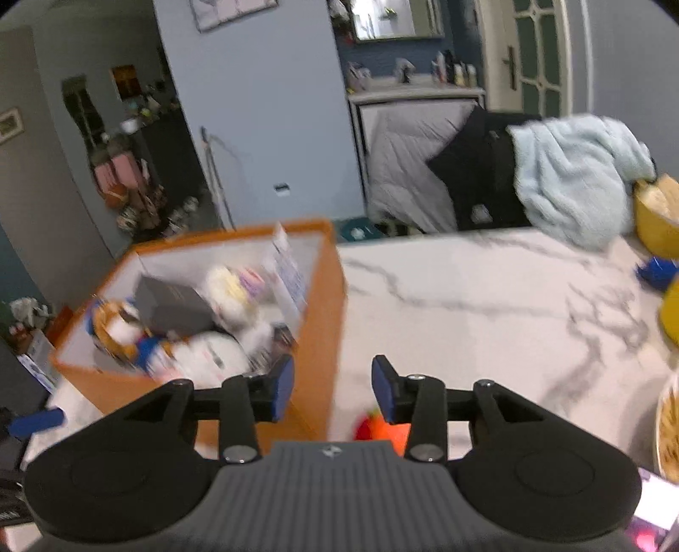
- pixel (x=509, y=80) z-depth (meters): 1.24
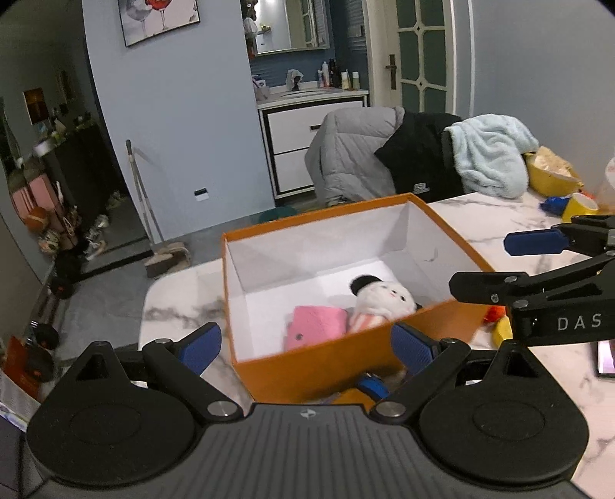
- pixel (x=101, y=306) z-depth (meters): 1.50
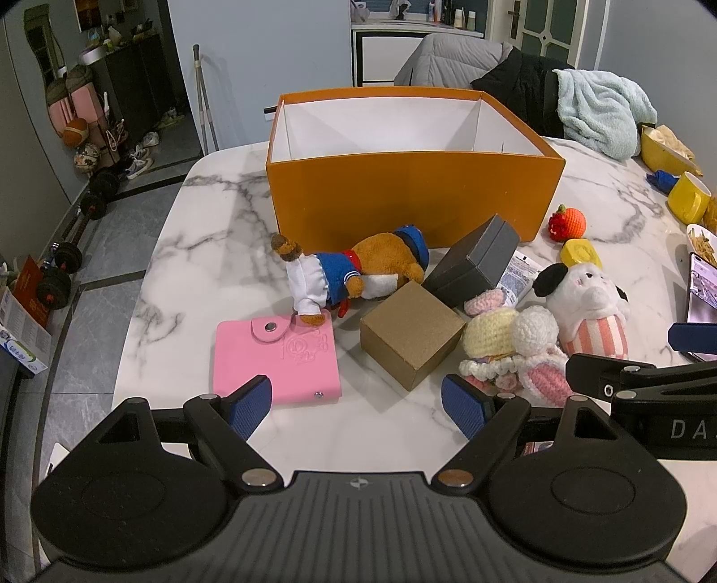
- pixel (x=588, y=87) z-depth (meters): 0.54
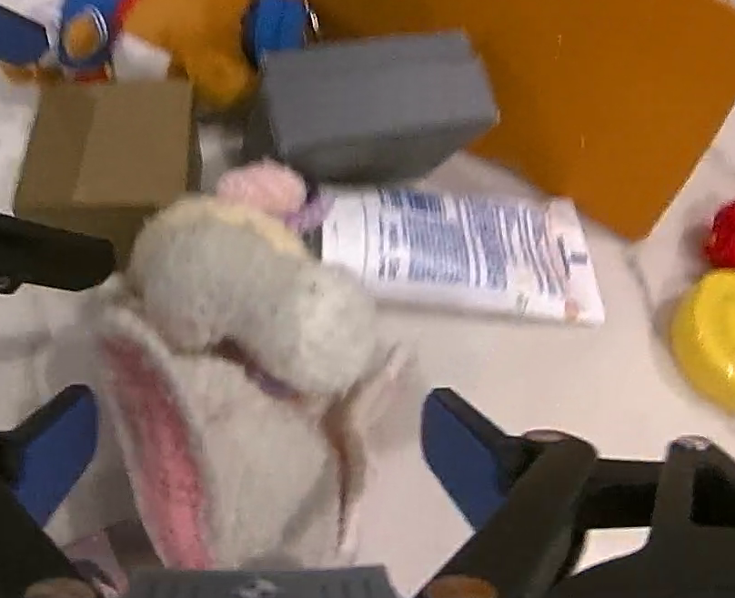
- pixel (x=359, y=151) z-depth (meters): 0.21
